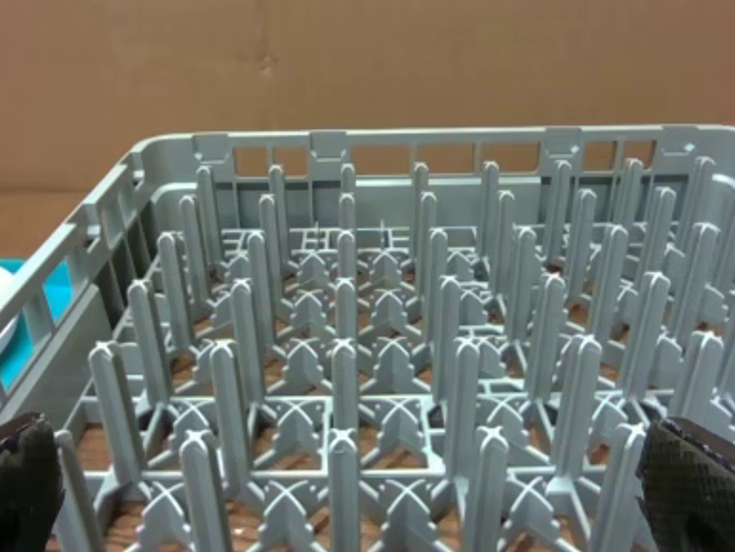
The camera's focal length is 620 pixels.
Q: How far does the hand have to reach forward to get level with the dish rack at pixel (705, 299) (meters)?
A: 0.286m
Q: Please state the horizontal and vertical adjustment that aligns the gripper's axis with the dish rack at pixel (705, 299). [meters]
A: 0.238m to the right, then 0.149m down
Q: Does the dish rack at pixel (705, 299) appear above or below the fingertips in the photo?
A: above
